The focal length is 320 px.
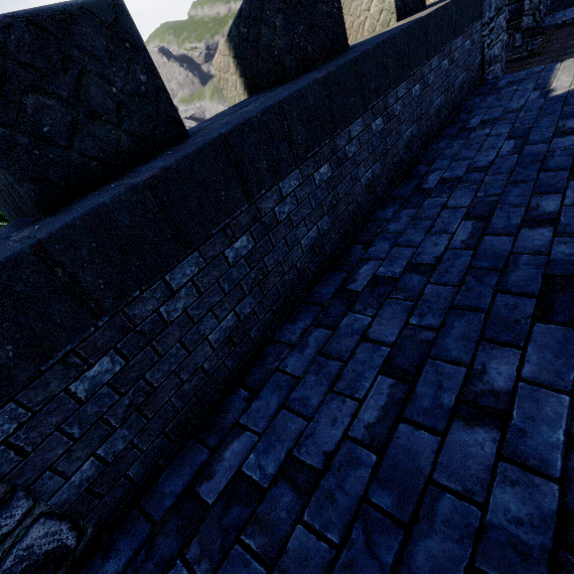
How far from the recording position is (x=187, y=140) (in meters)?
2.71

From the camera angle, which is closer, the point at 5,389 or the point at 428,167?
the point at 5,389

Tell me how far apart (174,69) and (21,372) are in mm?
98382

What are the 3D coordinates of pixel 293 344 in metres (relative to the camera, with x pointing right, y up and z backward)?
(0.06, -0.52, -2.88)

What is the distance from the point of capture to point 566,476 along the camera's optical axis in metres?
1.54

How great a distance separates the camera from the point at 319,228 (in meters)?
3.39

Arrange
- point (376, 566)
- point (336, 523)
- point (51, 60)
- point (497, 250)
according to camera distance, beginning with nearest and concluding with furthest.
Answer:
point (376, 566) → point (336, 523) → point (51, 60) → point (497, 250)

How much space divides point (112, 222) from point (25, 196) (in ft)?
2.39

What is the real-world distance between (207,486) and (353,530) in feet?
3.24

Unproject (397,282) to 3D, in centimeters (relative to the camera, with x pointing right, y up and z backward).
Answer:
(105, 4, -306)

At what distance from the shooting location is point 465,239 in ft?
10.5

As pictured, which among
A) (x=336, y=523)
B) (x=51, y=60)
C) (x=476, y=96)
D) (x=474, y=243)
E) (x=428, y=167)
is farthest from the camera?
(x=476, y=96)

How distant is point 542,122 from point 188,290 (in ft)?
17.7

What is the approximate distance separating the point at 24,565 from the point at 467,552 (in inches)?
89.6

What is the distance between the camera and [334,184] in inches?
138

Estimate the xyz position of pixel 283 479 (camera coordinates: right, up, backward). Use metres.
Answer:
(-0.02, -1.21, -1.98)

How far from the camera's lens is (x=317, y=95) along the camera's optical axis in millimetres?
3080

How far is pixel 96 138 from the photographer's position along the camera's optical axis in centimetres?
230

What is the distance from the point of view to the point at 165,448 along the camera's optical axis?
232cm

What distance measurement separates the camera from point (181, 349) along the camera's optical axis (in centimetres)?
232

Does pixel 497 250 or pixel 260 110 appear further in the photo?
pixel 497 250

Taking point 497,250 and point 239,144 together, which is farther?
point 497,250

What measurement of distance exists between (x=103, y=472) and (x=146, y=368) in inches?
26.9
